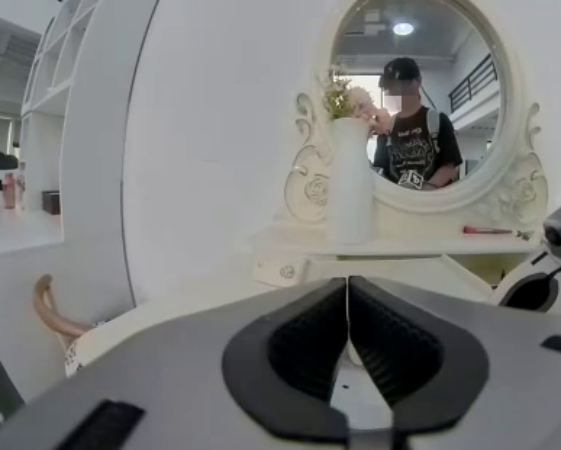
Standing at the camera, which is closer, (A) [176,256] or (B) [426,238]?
(B) [426,238]

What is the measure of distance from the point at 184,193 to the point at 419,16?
84.8 centimetres

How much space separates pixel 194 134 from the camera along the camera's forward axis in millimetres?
626

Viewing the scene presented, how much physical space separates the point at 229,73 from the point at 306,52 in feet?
0.771

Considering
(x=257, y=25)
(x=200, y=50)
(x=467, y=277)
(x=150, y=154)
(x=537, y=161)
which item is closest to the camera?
(x=467, y=277)

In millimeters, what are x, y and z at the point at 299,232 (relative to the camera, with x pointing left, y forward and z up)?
(-40, 486, -18)

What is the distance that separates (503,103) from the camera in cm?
28.6

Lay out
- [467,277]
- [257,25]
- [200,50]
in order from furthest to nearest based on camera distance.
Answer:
[200,50] > [257,25] > [467,277]

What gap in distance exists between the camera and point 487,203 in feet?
1.139

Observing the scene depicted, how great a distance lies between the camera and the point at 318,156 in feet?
1.539

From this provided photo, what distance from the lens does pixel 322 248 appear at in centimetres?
39.1

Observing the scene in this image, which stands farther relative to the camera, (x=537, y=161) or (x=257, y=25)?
(x=257, y=25)

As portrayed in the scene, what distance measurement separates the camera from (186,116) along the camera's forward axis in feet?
2.077

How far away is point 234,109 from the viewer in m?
0.552

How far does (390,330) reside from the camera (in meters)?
0.071

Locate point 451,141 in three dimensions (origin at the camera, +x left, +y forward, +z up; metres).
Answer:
(-0.394, 0.378, 0.185)

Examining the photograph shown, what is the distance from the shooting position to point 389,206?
0.439 m

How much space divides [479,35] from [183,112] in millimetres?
899

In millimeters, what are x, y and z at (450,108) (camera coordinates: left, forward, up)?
(-396, 363, 272)

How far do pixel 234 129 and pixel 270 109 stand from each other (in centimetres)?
11.8

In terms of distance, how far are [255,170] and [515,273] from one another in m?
0.538

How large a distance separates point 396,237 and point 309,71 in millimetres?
436

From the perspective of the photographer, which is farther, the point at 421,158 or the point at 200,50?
the point at 200,50
